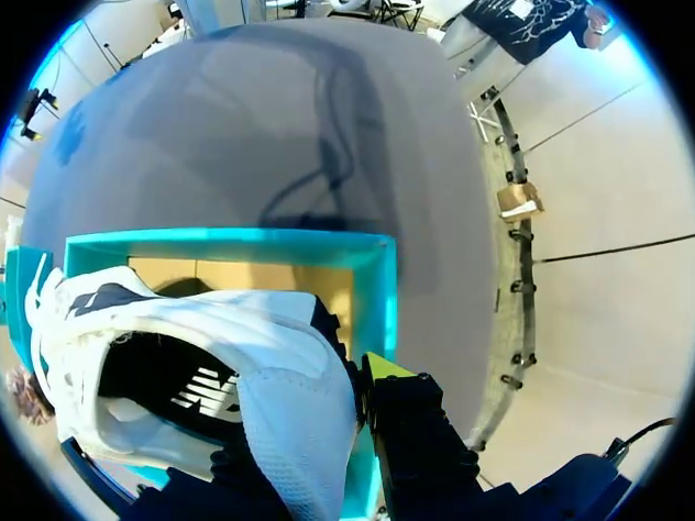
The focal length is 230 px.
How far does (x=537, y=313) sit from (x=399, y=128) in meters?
1.446

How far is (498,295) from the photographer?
3.915 ft

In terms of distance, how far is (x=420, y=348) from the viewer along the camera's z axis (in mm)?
300

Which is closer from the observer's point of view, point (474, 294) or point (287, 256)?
point (287, 256)

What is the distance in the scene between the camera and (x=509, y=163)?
1309 mm

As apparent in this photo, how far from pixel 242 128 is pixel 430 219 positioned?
0.324 meters

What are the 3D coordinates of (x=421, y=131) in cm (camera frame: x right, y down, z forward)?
(12.7, -22.1, 33.9)

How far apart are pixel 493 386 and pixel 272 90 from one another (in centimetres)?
174.8

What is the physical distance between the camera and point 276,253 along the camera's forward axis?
20.8cm

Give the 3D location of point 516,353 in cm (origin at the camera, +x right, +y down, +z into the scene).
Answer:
(113.9, 61.8, 116.9)

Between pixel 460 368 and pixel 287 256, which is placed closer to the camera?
pixel 287 256

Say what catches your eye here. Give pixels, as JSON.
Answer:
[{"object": "shoe", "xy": [216, 358]}]

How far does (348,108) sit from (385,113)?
0.064m

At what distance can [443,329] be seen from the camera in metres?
0.308

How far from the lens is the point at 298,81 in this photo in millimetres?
320

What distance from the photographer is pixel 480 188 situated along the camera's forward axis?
0.344 metres

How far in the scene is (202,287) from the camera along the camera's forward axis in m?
0.261

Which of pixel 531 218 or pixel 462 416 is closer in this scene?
pixel 462 416
